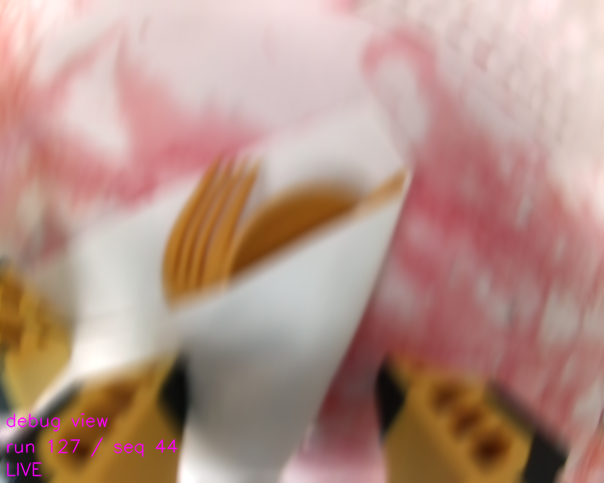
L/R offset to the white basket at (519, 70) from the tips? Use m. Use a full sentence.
The off-center distance of the white basket at (519, 70) from the gripper centerline is 0.071 m to the right.

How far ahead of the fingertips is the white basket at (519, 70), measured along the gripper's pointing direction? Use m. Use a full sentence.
The along-axis distance from the fingertips to the white basket at (519, 70) works out to 0.023 m.

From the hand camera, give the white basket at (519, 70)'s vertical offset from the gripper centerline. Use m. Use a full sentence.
To line the gripper up with the white basket at (519, 70) in its own frame, it must move 0.098 m up.

